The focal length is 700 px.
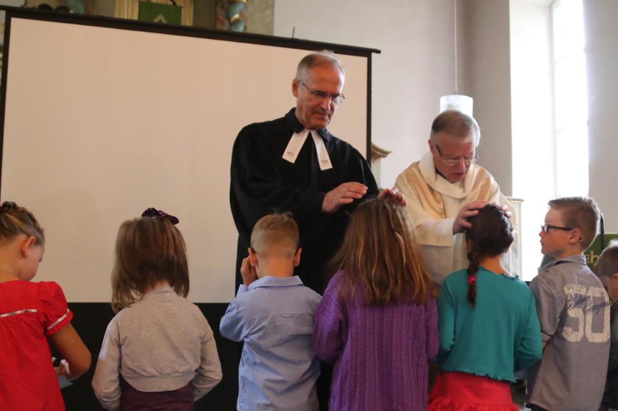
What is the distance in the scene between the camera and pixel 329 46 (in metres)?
4.53

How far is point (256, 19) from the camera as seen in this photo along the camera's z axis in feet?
26.4

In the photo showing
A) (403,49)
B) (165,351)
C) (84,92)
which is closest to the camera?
(165,351)

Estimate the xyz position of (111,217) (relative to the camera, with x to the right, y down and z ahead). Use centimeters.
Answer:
(-114, 7, 422)

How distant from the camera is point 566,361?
93.5 inches

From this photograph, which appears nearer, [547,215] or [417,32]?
[547,215]

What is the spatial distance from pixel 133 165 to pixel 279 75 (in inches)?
42.4

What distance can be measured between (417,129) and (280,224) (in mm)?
7716

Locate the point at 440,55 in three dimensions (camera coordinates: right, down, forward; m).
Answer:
(1.93, -2.19, 10.11)

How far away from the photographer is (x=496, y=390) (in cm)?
224

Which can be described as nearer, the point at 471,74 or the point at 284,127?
the point at 284,127

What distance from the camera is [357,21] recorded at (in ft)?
31.7

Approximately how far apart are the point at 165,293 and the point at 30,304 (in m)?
0.37

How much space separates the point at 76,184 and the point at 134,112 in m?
0.55

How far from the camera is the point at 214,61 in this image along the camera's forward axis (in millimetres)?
4494

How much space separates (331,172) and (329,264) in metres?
0.68

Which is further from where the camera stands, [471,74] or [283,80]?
[471,74]

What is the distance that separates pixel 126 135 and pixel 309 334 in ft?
8.07

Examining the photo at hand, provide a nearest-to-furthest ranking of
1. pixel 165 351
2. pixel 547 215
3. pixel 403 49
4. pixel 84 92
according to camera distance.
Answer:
pixel 165 351
pixel 547 215
pixel 84 92
pixel 403 49

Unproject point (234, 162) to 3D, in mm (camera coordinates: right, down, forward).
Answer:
(-298, -173, 2905)

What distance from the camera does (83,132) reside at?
4.22 m

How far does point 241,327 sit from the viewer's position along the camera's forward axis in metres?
2.27

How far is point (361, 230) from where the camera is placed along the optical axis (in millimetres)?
2211
